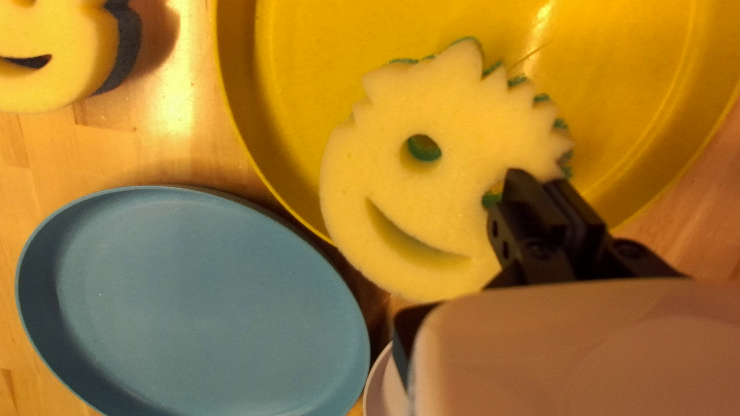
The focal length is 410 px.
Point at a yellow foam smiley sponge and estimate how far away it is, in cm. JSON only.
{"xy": [447, 192], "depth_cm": 15.2}
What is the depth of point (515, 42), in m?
0.210
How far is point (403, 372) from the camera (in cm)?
9.3
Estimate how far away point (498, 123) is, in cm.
14.2
